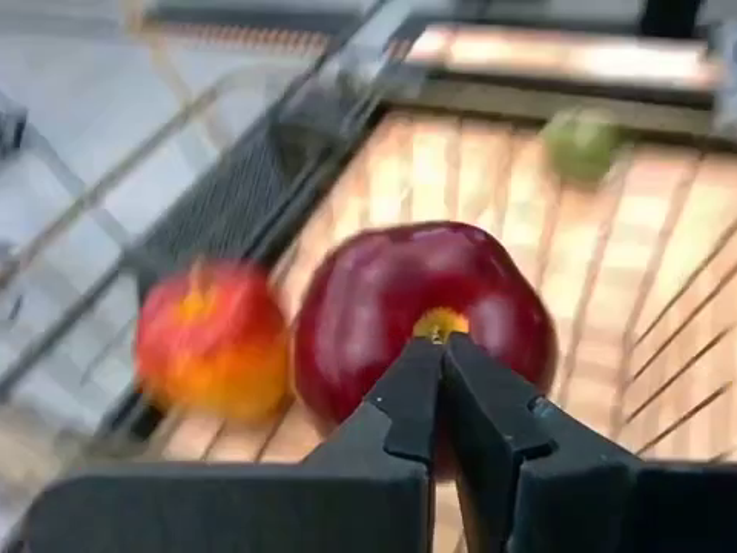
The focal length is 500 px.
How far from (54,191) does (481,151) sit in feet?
6.943

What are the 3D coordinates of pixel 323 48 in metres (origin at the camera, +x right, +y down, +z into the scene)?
(-0.216, -1.106, 2.426)

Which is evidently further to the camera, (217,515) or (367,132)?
(367,132)

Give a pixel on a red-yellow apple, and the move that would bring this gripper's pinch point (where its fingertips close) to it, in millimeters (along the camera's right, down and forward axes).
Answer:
[212,338], offset (-86, 8, 119)

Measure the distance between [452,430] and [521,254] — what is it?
0.862 ft

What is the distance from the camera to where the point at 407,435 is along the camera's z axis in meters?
0.064

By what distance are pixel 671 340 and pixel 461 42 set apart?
41.9 centimetres

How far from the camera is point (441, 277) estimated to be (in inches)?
4.57

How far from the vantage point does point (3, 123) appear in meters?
2.381

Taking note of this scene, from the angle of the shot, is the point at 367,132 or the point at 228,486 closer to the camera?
the point at 228,486

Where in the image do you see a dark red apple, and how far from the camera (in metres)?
(419, 314), 0.114 metres

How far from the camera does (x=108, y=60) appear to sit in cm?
281.1

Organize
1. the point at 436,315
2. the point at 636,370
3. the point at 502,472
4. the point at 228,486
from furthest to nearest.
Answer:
the point at 636,370 → the point at 436,315 → the point at 502,472 → the point at 228,486

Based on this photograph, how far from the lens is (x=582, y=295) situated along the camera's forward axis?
0.306 metres

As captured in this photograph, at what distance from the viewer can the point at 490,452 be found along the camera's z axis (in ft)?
0.229

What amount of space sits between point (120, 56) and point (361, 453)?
334.5 cm

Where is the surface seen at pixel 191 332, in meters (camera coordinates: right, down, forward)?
(-0.080, 0.025, 0.230)

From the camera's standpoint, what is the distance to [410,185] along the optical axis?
40.2 centimetres

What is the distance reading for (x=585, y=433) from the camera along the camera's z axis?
6.3 cm
